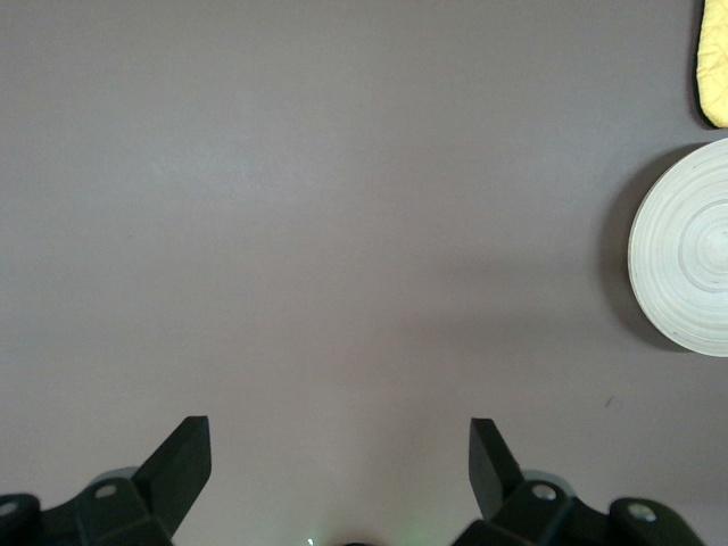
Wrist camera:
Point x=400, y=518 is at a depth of 70 cm.
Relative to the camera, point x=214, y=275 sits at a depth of 64 cm.
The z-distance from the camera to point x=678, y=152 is 61 cm.
